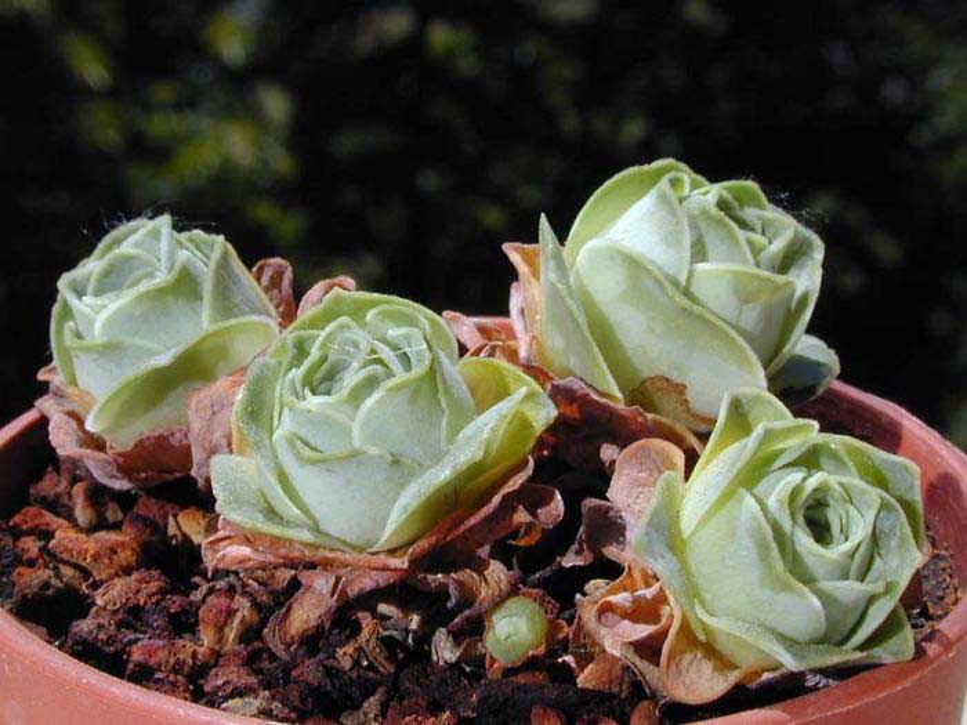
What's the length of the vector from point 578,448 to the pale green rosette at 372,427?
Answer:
35 millimeters.
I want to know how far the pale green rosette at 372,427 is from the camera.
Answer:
215 millimeters.
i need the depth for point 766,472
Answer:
214 millimeters.
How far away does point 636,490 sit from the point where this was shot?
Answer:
228 millimeters.
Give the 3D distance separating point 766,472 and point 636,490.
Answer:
18 millimeters.
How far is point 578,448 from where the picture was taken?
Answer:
242 millimeters.
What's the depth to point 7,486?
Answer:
274 millimeters.
